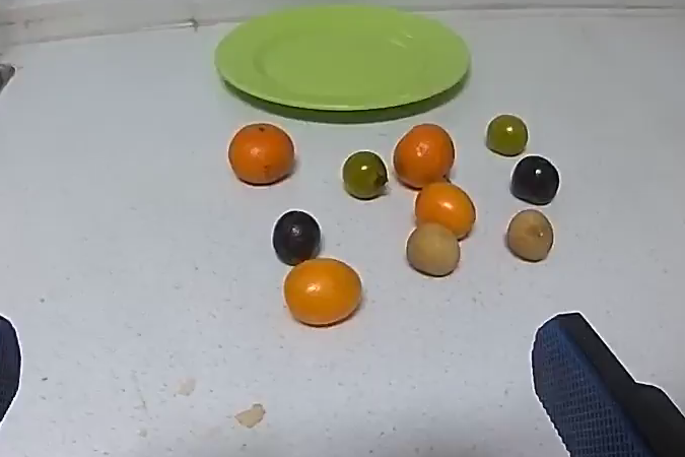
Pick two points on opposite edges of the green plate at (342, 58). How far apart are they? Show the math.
Actual span ~ 21.7 cm
Opposite edges: (214, 62), (471, 62)
Span in the image = 471 - 214 = 257 px
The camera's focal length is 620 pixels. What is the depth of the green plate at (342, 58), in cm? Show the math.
Distance from the camera = focal length * actual span / span in the image = 620 * 21.7 / 257 = 52.4 cm
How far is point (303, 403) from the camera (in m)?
0.258
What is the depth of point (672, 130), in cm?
43.5
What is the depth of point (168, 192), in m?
0.400
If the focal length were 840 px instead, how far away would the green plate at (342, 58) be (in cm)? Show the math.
Distance from the camera = focal length * actual span / span in the image = 840 * 21.7 / 257 = 70.9 cm
